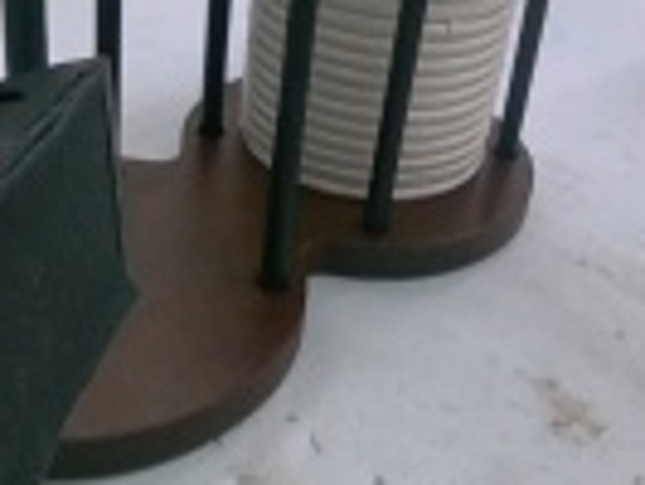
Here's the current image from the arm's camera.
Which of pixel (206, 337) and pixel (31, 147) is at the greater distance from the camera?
Pixel (206, 337).

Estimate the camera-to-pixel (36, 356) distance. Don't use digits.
Eighty-eight millimetres.

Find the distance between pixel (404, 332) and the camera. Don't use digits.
Two hundred seventy-one millimetres.

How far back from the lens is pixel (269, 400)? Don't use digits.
Two hundred forty-six millimetres.

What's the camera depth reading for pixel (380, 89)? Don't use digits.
Two hundred seventy-nine millimetres.

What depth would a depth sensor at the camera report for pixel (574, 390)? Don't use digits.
Two hundred fifty-nine millimetres.

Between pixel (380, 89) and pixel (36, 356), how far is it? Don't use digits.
Two hundred millimetres.

